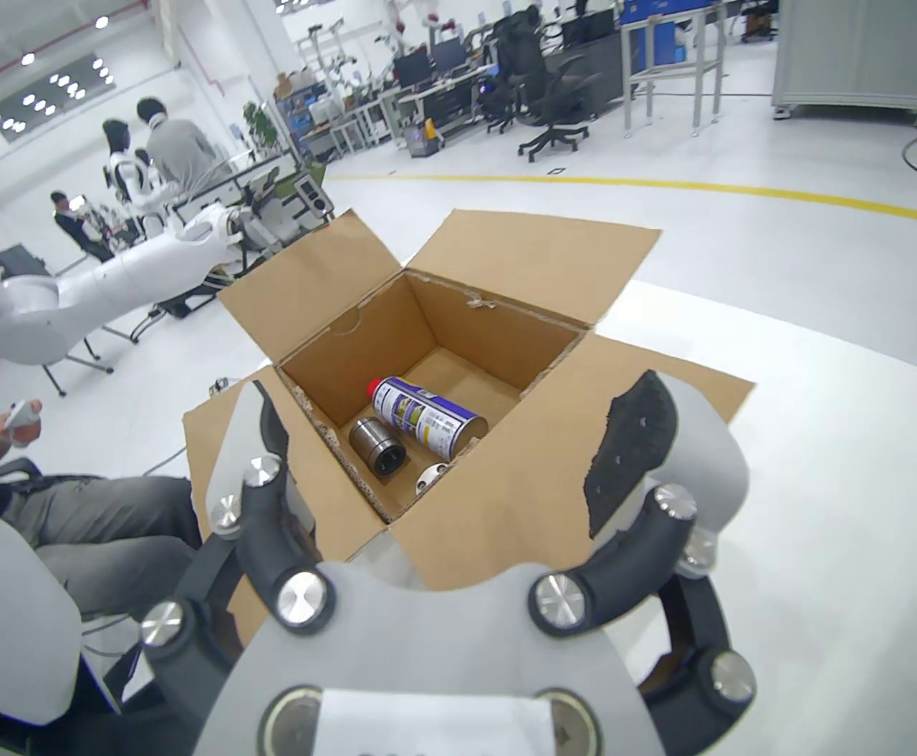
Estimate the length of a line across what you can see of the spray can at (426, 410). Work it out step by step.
Physical size ≈ 5.5 cm
Endpoints: (414, 436), (435, 394)
Apparent size = √((435 − 414)² + (436 − 394)²) = 47 px
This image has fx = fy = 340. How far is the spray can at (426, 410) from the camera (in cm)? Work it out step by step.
Distance from the camera = focal length × physical size ÷ apparent size = 340 × 5.5 ÷ 47 = 39.8 cm
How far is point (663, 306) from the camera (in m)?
0.492
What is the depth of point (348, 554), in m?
0.230
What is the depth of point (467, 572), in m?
0.200
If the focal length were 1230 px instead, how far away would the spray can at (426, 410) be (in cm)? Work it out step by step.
Distance from the camera = focal length × physical size ÷ apparent size = 1230 × 5.5 ÷ 47 = 143.9 cm
